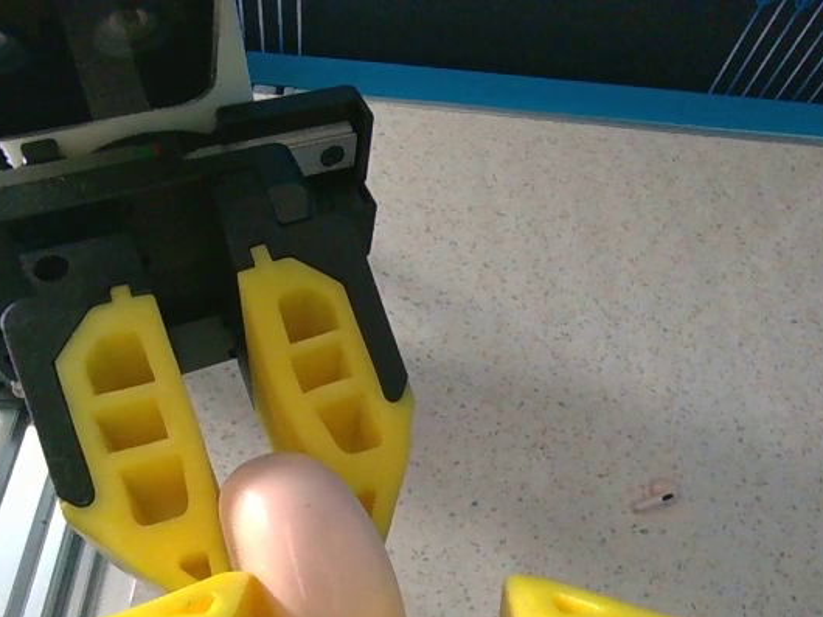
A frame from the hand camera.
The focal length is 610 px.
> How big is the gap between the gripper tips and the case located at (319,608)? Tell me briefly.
Straight-line range from the fingertips to the case located at (319,608): 13 millimeters.
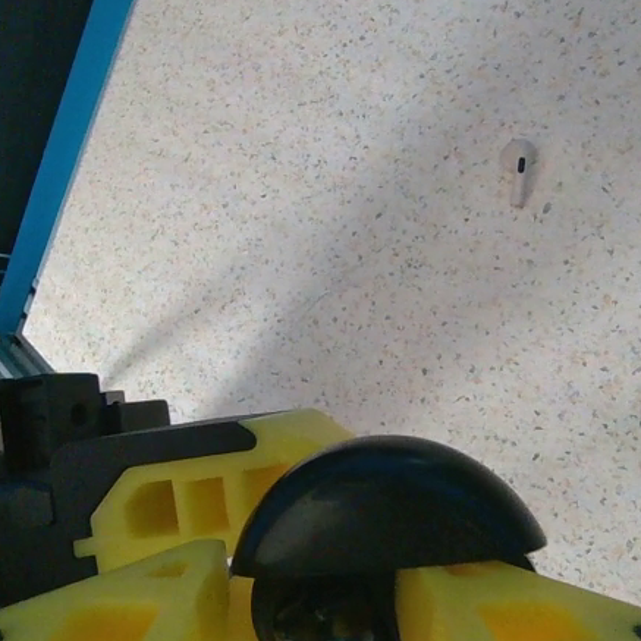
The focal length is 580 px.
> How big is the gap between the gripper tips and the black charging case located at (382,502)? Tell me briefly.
Straight-line range from the fingertips to the black charging case located at (382,502): 22 millimeters.
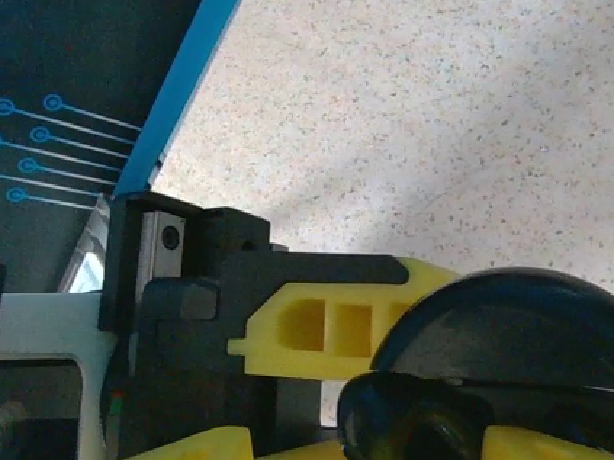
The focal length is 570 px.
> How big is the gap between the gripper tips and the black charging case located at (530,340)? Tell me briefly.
Straight-line range from the fingertips to the black charging case located at (530,340): 33 millimeters.
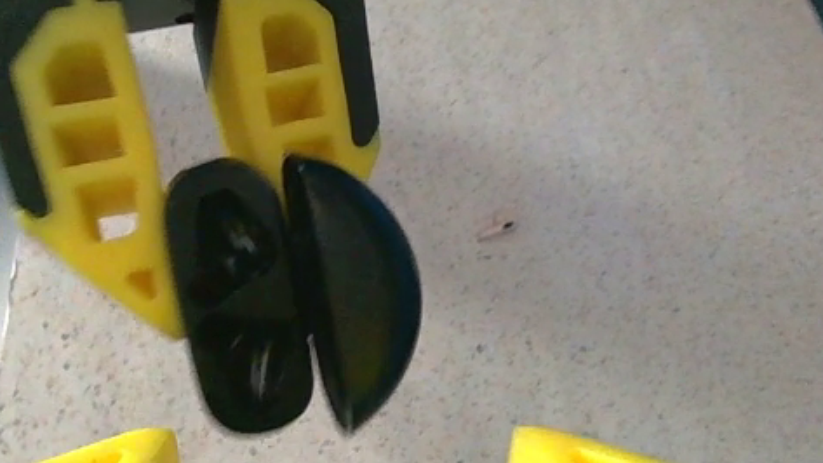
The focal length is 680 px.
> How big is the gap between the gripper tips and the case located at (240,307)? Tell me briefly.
Straight-line range from the fingertips to the case located at (240,307): 33 millimeters.
